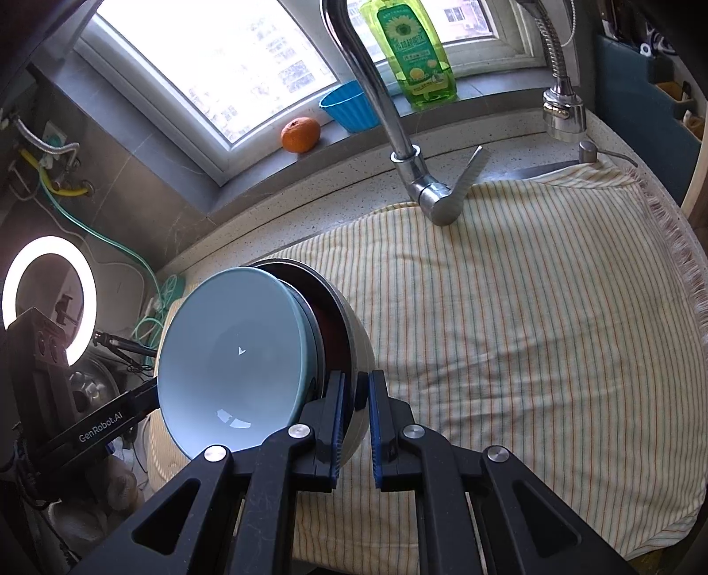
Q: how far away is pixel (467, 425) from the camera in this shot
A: About 201 mm from the camera.
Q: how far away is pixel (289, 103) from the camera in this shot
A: About 438 mm from the camera.
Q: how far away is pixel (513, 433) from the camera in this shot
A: About 180 mm from the camera.
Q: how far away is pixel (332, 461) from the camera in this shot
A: About 71 mm from the camera.
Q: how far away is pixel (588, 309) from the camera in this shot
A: About 182 mm from the camera.
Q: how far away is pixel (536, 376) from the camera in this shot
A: About 190 mm from the camera.
